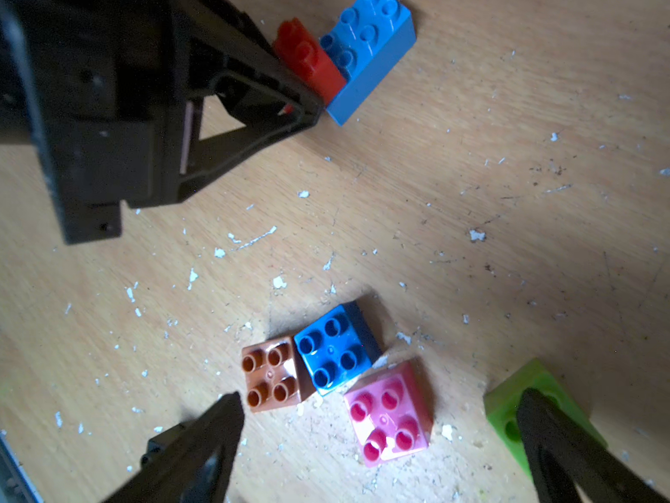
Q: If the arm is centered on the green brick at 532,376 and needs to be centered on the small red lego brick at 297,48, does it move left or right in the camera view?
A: Left
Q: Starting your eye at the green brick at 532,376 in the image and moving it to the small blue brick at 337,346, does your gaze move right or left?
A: Left
